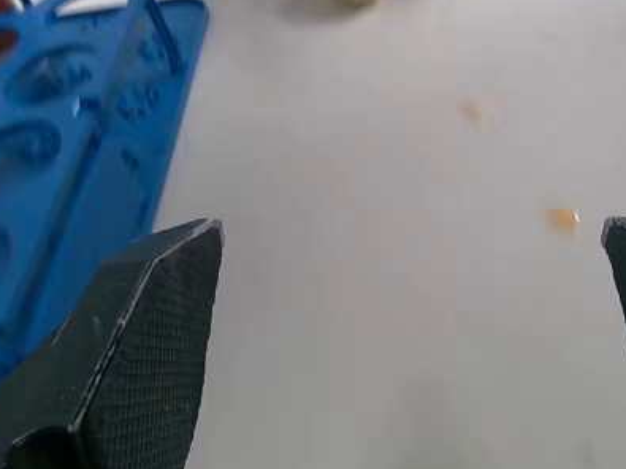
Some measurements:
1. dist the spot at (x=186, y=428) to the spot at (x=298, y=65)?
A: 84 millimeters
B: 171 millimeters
B: 171 millimeters
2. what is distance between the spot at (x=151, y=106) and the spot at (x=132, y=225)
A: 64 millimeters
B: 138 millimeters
A: 64 millimeters
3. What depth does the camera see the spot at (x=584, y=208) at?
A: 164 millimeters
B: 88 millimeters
A: 164 millimeters
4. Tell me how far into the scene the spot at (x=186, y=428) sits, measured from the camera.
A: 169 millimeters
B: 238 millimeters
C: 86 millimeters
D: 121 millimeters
C: 86 millimeters
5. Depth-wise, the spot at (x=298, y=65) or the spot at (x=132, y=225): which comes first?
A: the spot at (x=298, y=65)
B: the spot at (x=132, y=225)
B: the spot at (x=132, y=225)
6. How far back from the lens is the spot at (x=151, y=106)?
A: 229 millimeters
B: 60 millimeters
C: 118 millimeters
A: 229 millimeters
